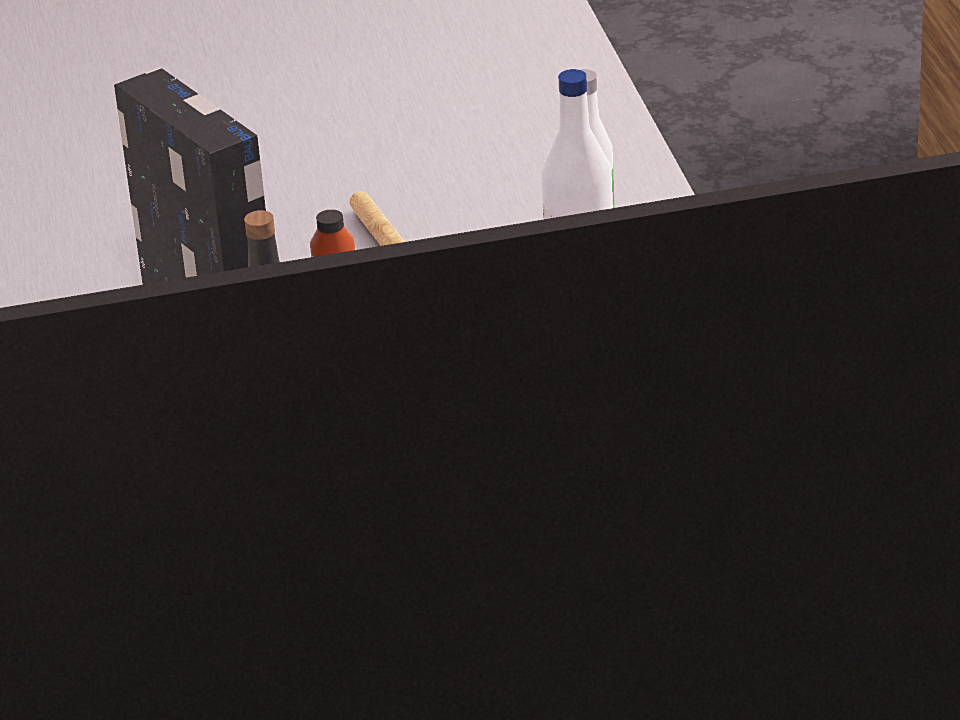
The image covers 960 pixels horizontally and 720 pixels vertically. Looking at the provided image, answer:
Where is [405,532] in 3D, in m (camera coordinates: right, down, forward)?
(-0.063, 0.146, 2.446)

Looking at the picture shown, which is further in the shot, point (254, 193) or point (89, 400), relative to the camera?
point (254, 193)

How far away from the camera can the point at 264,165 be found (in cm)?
352.7

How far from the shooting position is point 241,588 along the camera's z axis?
2441mm

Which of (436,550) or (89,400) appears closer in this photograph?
(89,400)

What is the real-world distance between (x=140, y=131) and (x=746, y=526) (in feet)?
3.018

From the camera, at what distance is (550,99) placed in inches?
142.64

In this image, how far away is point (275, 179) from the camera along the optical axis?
3.497 metres

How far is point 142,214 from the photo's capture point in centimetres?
318.5

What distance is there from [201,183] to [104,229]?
1.404 feet

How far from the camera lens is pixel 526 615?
8.284 ft

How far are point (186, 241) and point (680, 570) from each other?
0.821 metres

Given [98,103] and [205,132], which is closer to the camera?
[205,132]

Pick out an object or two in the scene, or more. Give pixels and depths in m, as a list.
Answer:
- box [186,178]: 3.051 m

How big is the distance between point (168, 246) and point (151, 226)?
0.116ft

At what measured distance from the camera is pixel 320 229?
10.524 ft

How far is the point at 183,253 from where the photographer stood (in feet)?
10.277

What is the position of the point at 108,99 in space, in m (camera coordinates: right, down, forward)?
(-0.474, -0.332, 3.685)
